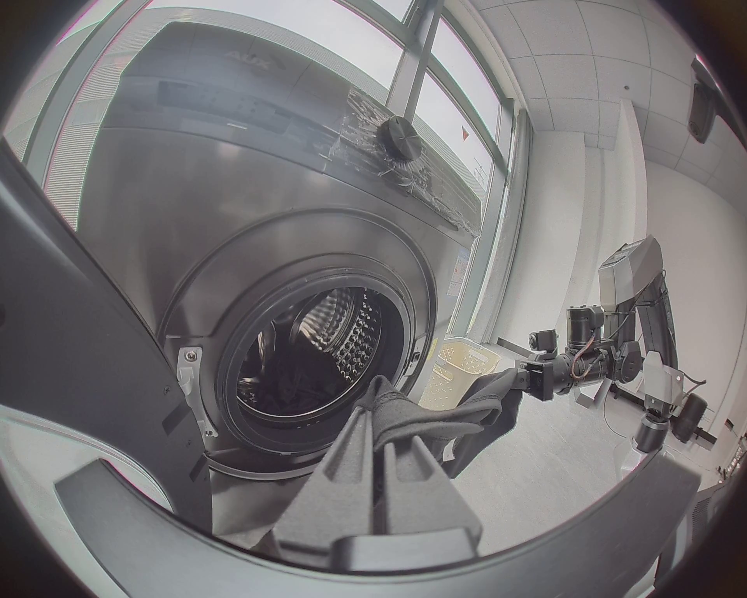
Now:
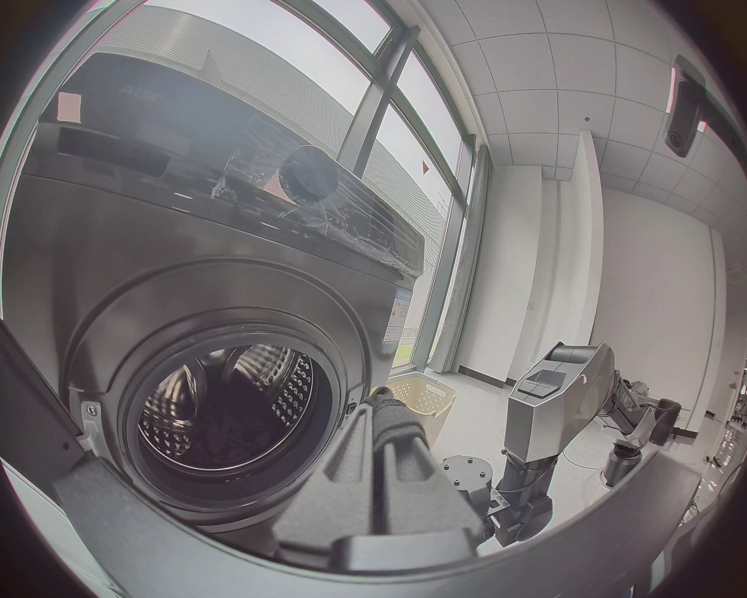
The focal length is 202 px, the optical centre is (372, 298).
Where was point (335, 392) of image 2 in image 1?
[406, 338]
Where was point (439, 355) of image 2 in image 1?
[478, 326]
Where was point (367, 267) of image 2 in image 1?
[439, 224]
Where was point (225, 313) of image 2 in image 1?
[332, 258]
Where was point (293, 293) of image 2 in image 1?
[385, 243]
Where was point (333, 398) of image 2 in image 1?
[404, 343]
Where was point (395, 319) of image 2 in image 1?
[456, 275]
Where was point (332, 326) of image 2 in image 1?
[410, 275]
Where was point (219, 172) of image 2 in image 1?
[334, 134]
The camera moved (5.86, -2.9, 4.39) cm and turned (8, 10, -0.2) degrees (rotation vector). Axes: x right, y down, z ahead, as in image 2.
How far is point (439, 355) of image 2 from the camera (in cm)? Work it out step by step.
Match in image 1: (478, 326)
Lens distortion: too large to triangulate
Depth by eye ≈ 208.4 cm
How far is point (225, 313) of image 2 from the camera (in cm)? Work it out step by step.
Match in image 1: (332, 258)
Lens distortion: too large to triangulate
Depth by eye ≈ 16.7 cm
